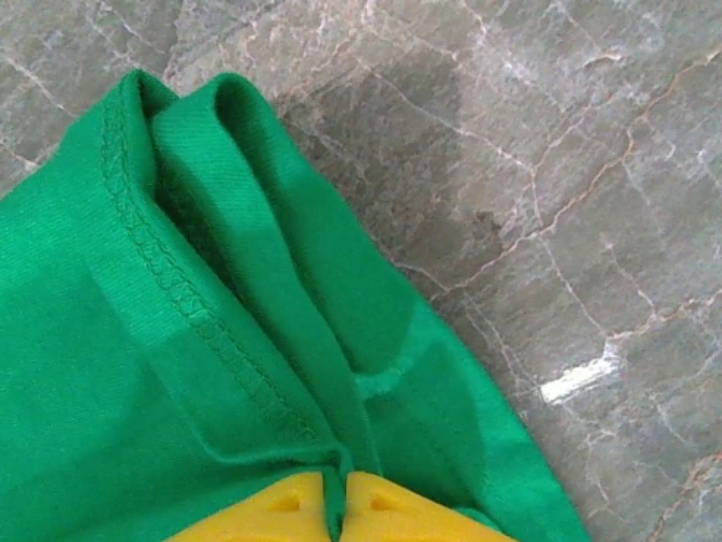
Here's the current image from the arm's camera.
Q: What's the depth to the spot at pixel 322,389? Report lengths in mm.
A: 111 mm
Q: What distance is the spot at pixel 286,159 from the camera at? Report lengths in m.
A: 0.111 m
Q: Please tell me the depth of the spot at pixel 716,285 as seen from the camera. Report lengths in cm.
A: 12.4 cm
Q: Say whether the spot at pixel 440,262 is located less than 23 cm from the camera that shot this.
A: yes
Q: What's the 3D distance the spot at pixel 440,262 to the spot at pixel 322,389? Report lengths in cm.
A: 3.8 cm
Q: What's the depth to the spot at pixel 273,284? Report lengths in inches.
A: 4.3 in
